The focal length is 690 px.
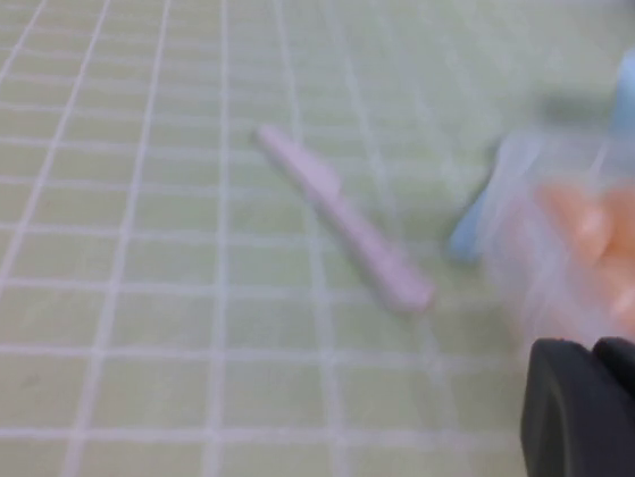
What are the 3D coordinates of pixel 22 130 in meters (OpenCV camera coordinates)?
(-0.179, -0.066, 0.425)

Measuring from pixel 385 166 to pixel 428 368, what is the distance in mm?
174

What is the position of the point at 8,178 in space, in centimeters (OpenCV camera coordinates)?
(-16.9, -3.3, 38.4)

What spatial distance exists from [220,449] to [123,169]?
0.201 meters

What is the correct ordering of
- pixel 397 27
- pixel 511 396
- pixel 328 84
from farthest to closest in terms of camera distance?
pixel 397 27, pixel 328 84, pixel 511 396

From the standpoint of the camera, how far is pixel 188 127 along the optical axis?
45.7cm

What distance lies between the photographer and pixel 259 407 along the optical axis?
0.934 feet

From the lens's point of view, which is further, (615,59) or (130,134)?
(615,59)

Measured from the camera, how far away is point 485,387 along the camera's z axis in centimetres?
31.3

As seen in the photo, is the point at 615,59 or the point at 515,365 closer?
the point at 515,365

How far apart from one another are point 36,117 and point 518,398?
330 millimetres

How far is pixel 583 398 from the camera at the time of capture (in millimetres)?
90

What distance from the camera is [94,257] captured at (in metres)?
0.342

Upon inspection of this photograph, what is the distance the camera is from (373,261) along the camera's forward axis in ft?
1.195

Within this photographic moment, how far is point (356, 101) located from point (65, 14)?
9.96 inches

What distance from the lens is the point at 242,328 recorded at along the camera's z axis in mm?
318

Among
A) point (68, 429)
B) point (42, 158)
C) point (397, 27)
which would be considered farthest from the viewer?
point (397, 27)

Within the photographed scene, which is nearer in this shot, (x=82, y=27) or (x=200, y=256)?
(x=200, y=256)

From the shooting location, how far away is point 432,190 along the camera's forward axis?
1.435ft

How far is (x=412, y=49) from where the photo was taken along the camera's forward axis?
0.620 m

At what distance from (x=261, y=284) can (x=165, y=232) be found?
0.206 ft

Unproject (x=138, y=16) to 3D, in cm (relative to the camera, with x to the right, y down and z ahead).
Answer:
(-15.1, -18.8, 59.2)

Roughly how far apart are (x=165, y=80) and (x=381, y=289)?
0.252 metres
